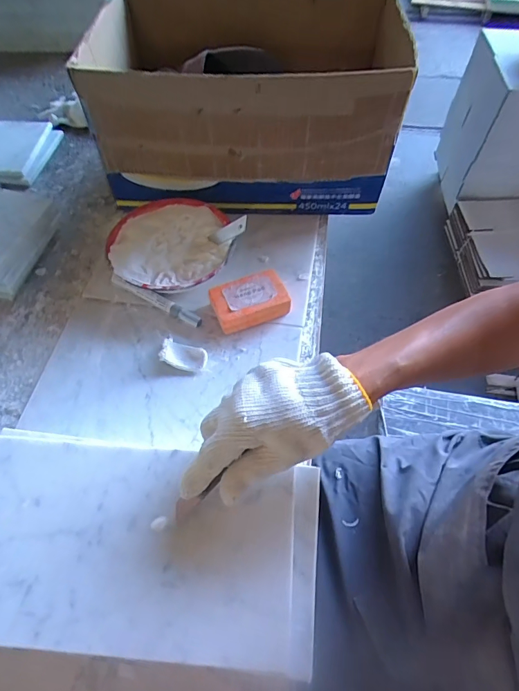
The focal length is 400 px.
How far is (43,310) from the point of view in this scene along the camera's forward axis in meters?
0.551

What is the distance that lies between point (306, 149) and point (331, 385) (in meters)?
0.373

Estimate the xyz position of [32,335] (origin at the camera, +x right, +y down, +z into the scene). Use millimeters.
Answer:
(-301, -13, 530)

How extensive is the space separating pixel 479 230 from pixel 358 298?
0.488m

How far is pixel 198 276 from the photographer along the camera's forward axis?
0.508 m

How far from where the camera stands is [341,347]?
5.207ft

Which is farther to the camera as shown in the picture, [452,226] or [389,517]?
[452,226]

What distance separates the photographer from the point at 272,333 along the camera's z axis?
1.657 ft

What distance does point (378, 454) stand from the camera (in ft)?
1.622

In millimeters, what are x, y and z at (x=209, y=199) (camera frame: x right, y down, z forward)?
(-77, -224, 611)

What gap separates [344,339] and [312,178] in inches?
42.09

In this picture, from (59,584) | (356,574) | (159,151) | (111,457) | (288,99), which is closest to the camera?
(59,584)

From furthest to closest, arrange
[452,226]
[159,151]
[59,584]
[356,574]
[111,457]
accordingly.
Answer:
[452,226] → [159,151] → [356,574] → [111,457] → [59,584]

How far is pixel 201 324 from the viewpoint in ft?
1.681

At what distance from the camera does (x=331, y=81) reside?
468 millimetres

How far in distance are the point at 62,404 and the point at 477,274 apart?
1.391 m

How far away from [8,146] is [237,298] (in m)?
0.597

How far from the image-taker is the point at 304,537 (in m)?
0.338

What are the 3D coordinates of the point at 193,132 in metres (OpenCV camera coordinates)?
(-0.085, -0.276, 0.517)

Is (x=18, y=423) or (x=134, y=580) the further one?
(x=18, y=423)

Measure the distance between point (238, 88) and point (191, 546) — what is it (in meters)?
0.490

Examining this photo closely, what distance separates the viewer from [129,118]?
0.515 metres
